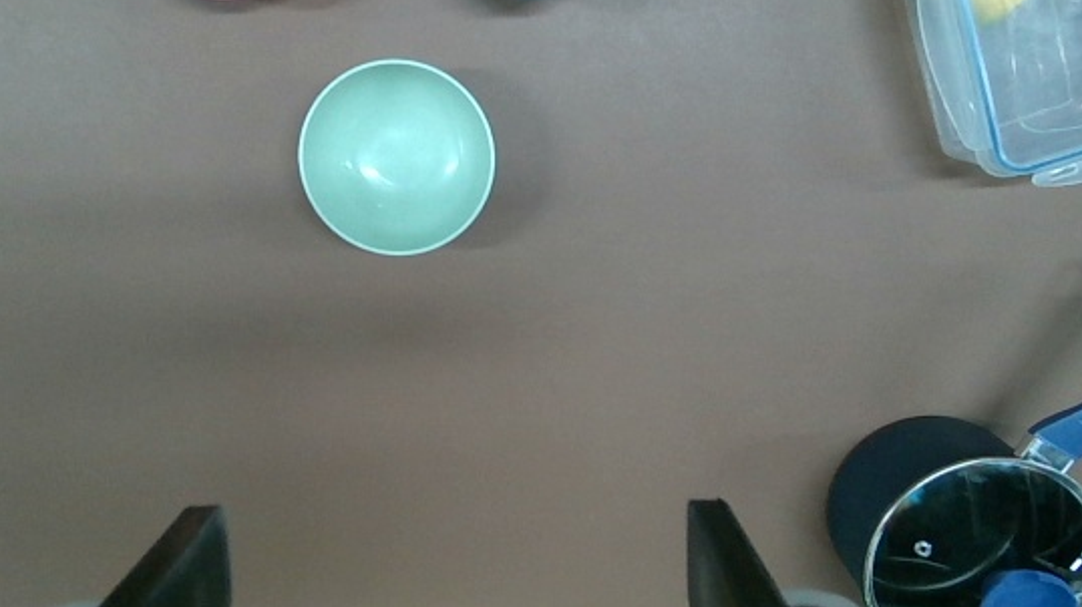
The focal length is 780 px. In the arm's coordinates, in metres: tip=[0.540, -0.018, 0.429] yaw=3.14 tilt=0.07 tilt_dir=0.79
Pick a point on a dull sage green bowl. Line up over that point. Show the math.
Dull sage green bowl: pixel (395, 159)
Spot straight below the gripper: (520, 211)
Error right in the image ~ -0.091 m
Error up in the image ~ 0.042 m
Image right, in the arm's axes = (cos(yaw), sin(yaw)) = (cos(3.14), sin(3.14)) = (-1.000, 0.002)
Image up, in the arm's axes = (-sin(yaw), cos(yaw)) = (-0.002, -1.000)
Move = error right * image right + error up * image up = -0.091 * (-1.000, 0.002) + 0.042 * (-0.002, -1.000) = (0.091, -0.042) m
New position = tip + move = (0.540, -0.018) + (0.091, -0.042) = (0.631, -0.060) m
Distance to move = sqrt(0.091**2 + (-0.042)**2) = 0.100 m
Lined up already (within 0.02 m)? 0.100 >= 0.02, so no
